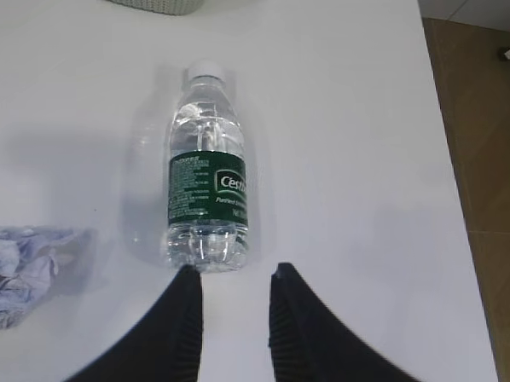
Query: Which way, and how far, should the hand shift sideways to be centered on the bottle at pixel (207, 178)? Give it in inches. Digits only. Use signs: + is right.
Result: -0.7
Query: Robot self-check: advance 11 in in gripper direction; still short of the bottle at pixel (207, 178)? (Y/N)
Result: N
